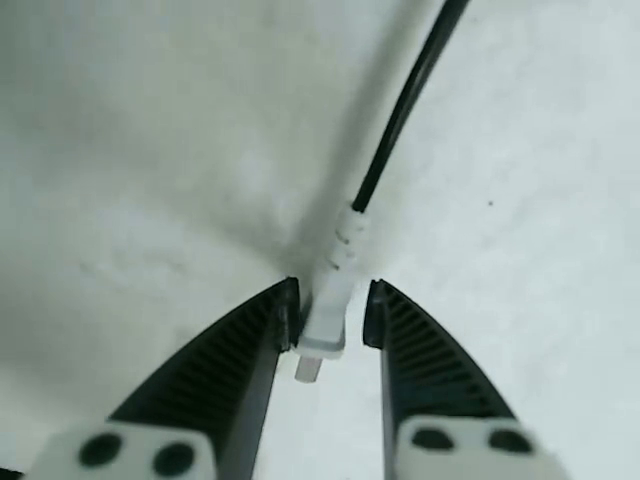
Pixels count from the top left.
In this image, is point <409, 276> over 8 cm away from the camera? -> yes
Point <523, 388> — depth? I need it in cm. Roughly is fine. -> 15 cm.
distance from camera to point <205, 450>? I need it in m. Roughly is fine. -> Looks like 0.07 m.
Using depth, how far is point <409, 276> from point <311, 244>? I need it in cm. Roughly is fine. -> About 3 cm apart.
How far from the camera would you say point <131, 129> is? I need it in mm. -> The camera is 112 mm from point <131, 129>.
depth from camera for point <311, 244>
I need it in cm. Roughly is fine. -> Its depth is about 13 cm.
